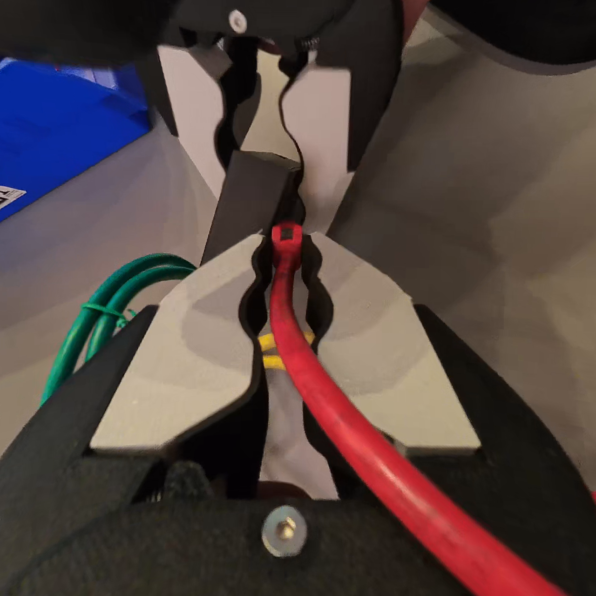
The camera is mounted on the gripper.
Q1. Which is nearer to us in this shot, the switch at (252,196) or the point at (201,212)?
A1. The switch at (252,196).

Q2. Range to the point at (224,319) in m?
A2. Approximately 0.089 m.

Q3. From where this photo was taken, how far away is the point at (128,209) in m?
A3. Approximately 0.268 m.

